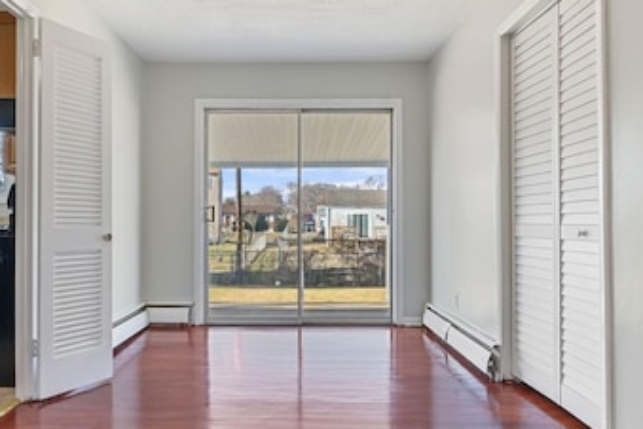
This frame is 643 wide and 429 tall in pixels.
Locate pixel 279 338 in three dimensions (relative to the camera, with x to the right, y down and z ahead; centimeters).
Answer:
(-37, 107, 503)

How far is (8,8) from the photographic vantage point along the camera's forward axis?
305 centimetres

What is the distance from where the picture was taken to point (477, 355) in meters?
3.96

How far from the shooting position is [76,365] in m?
3.37

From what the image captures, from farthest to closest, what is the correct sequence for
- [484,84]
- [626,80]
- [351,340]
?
[351,340]
[484,84]
[626,80]

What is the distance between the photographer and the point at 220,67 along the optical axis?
18.6 feet

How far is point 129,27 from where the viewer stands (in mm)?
4615

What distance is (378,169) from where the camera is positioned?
19.2 feet

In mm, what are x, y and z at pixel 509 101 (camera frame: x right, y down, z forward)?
(1178, -711, 3803)

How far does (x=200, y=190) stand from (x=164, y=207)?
0.38 m

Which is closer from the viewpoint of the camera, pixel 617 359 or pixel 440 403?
pixel 617 359

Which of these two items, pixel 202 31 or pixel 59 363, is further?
pixel 202 31

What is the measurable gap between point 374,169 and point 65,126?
321 cm

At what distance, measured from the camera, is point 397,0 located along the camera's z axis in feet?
13.5

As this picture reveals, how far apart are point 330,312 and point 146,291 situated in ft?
5.95

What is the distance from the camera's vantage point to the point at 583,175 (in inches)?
113

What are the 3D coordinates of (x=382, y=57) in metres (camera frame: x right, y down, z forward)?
(0.55, -1.45, 5.55)

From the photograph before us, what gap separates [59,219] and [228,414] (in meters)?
1.46

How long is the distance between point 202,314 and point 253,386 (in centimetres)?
217

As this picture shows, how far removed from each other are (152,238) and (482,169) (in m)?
3.14

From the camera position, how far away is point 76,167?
341 cm

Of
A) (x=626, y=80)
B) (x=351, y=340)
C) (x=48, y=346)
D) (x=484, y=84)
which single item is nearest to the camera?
(x=626, y=80)
